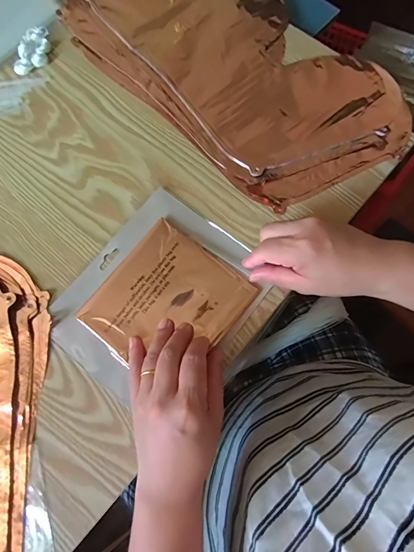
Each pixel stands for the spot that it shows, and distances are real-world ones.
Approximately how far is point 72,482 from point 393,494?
0.259 metres

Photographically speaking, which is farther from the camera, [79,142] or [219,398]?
[79,142]

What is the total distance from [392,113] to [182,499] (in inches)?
17.94

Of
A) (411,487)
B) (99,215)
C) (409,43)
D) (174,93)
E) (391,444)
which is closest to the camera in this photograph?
(411,487)

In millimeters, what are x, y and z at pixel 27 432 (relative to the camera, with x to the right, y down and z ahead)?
(-166, 144, 311)

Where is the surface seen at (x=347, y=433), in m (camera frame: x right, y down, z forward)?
(0.126, 0.140, 0.301)

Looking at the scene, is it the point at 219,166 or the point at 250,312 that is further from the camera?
the point at 219,166

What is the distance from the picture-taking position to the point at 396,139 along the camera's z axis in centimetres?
38.6

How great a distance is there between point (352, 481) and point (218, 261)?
0.216 metres

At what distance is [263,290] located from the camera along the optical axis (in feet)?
1.110

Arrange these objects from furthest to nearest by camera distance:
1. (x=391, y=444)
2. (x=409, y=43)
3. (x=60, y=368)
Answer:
(x=409, y=43) > (x=60, y=368) > (x=391, y=444)

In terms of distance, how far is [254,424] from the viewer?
381 mm

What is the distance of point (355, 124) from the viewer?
1.306ft

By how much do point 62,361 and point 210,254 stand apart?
181 mm

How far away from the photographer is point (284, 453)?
1.043ft

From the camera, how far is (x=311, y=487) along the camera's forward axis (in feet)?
0.872

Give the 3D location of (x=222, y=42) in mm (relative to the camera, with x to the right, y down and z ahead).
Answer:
(20, -291, 419)

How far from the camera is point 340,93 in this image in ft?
1.329

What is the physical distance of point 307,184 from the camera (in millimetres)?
374

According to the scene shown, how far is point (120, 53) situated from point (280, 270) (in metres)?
0.355

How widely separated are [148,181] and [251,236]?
13.3 centimetres

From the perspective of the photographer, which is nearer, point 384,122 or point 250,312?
point 250,312

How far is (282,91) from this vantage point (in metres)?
0.404
